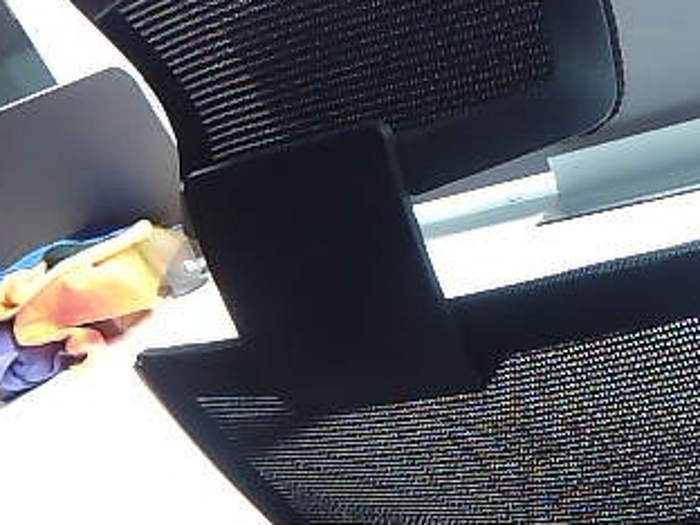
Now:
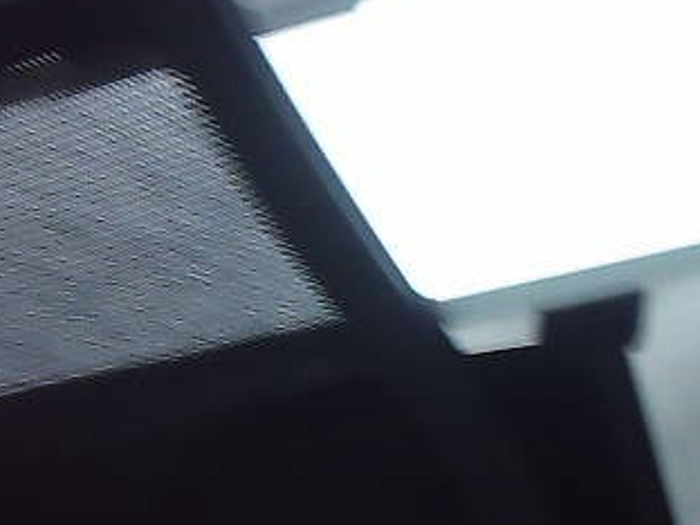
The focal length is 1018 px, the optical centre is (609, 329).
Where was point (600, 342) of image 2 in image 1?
out of view
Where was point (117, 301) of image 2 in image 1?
[650, 481]
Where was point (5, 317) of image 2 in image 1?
[559, 481]
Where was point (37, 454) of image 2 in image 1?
out of view
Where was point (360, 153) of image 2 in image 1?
out of view
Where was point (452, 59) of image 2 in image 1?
out of view
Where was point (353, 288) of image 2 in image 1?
out of view
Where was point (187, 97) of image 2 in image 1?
out of view
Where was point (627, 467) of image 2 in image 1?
out of view
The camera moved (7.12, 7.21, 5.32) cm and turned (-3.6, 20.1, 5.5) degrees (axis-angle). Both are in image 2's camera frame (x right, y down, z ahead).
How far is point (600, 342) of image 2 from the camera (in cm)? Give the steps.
Same point in image 1: out of view, so can't triangulate
Depth by eye ~ 72.8 cm
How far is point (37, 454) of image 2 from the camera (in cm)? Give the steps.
Same point in image 1: out of view, so can't triangulate
Depth by eye ~ 58.3 cm
